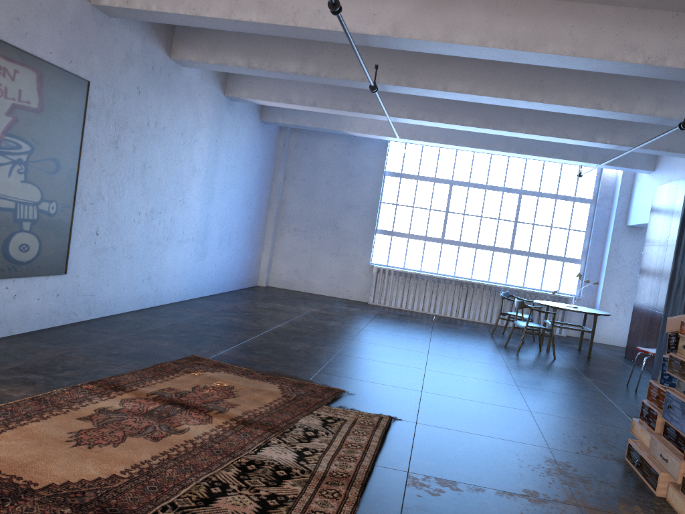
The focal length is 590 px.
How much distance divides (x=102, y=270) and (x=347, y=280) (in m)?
6.84

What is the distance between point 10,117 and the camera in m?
5.37

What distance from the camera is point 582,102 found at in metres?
7.37

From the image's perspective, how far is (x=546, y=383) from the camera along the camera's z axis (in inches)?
292

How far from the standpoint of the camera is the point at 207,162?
9745mm

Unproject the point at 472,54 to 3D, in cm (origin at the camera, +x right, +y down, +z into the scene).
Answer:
(106, -218, 600)

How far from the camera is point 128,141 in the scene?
7.36 m

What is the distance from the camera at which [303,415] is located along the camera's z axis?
4648 mm

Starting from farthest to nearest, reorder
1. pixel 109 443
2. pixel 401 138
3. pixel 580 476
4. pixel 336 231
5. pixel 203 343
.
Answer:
pixel 336 231, pixel 401 138, pixel 203 343, pixel 580 476, pixel 109 443

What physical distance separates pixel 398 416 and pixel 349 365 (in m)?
1.78

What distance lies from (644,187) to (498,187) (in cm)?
295

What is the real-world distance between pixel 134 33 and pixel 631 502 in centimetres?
708

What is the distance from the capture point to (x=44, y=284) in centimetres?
622

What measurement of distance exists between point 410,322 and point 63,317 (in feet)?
20.3

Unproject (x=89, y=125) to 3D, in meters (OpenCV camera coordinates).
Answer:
(-3.07, -1.59, 6.54)

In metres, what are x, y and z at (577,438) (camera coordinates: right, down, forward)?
(1.86, 1.49, 5.25)

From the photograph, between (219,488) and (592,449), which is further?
(592,449)

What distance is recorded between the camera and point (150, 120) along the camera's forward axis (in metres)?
7.79

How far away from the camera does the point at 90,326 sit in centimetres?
678

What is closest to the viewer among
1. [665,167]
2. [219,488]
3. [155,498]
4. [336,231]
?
[155,498]

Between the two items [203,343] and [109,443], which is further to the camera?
[203,343]

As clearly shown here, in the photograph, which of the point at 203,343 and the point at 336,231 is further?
the point at 336,231

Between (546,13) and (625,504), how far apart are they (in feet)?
14.3
